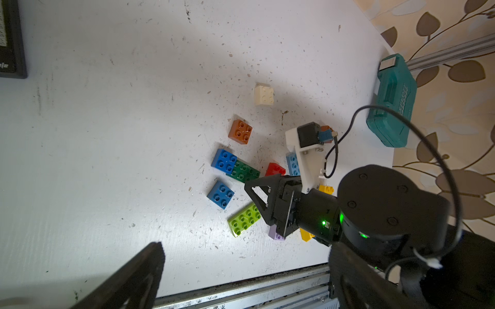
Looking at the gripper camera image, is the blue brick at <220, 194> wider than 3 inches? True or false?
false
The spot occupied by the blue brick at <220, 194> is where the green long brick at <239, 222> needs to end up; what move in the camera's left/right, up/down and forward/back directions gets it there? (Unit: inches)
1.2 inches left / 2.1 inches up / 1.0 inches back
